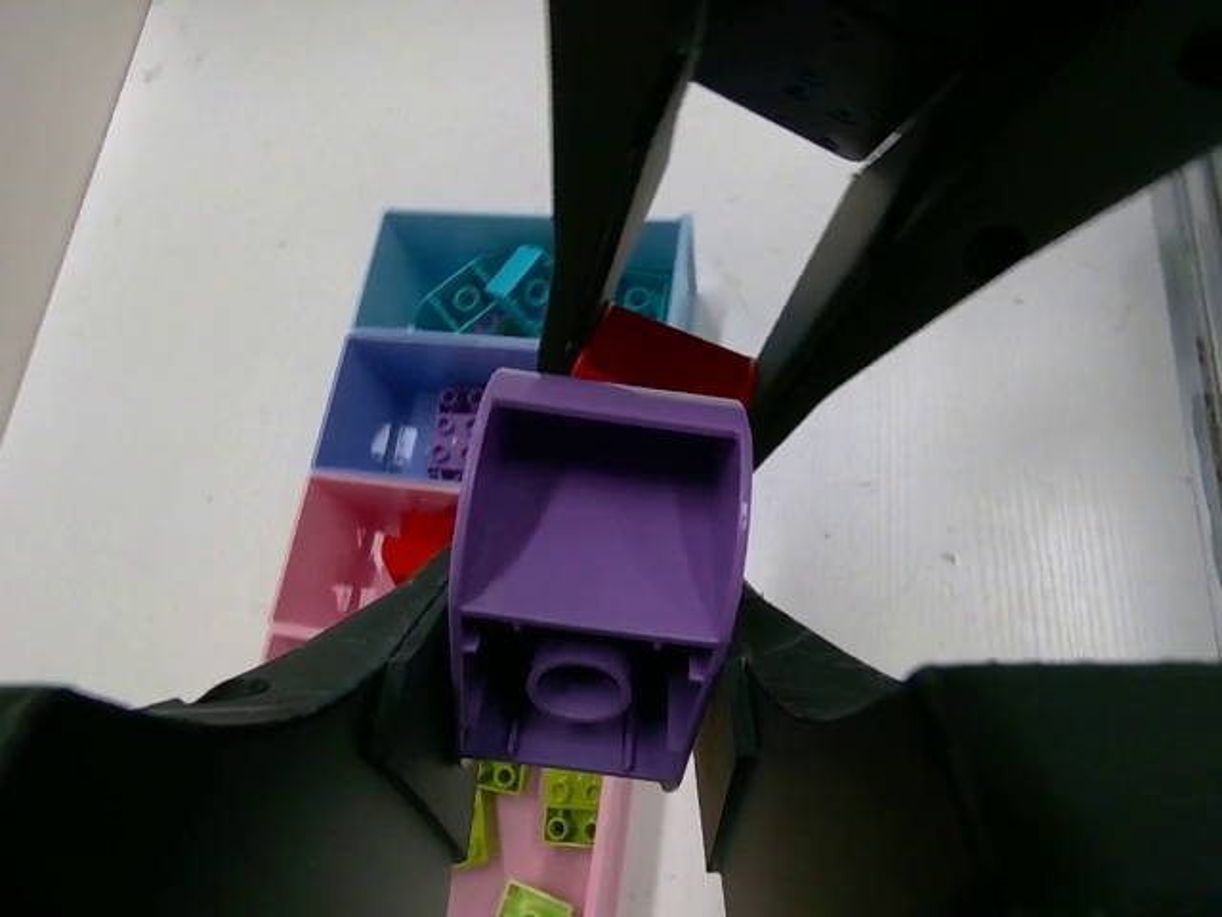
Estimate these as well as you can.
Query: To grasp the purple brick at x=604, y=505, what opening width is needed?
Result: 3.5 centimeters
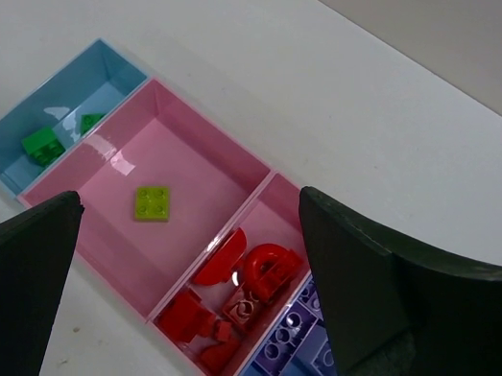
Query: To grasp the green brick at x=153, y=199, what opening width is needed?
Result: 3.3 centimeters
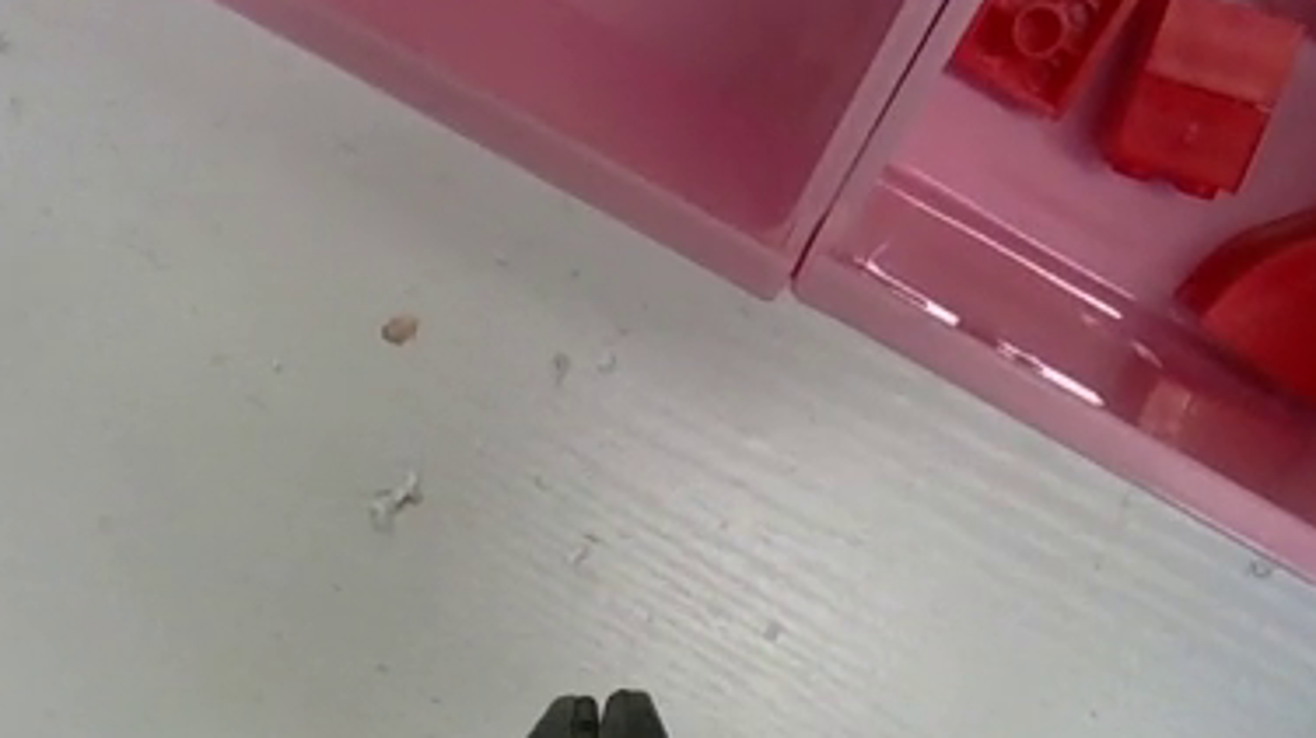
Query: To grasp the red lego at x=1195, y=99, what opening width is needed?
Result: 1.7 centimeters
